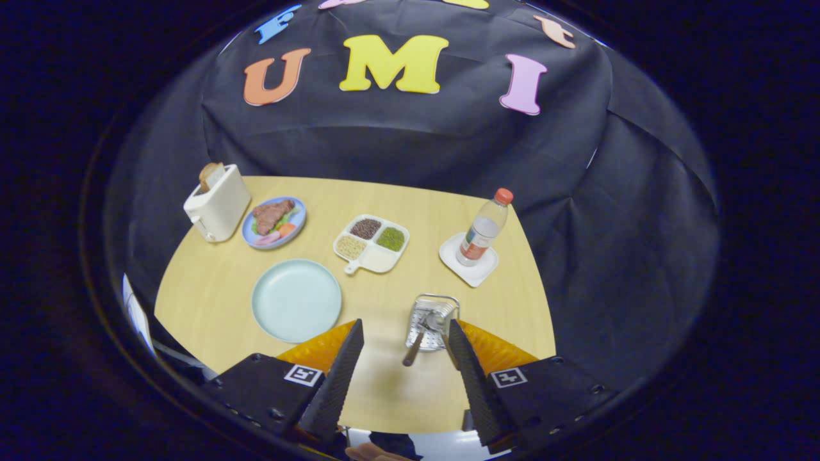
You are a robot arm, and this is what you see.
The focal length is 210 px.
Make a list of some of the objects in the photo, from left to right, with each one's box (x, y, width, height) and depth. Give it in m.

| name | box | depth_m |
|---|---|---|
| blue plate | [242, 197, 64, 52] | 0.503 |
| light blue plate | [251, 259, 90, 84] | 0.358 |
| cooked steak | [252, 200, 43, 36] | 0.466 |
| white divided dish | [333, 214, 76, 61] | 0.459 |
| metal grater | [406, 294, 54, 57] | 0.349 |
| white divided dish | [439, 232, 59, 55] | 0.458 |
| plastic bottle | [456, 188, 57, 78] | 0.371 |

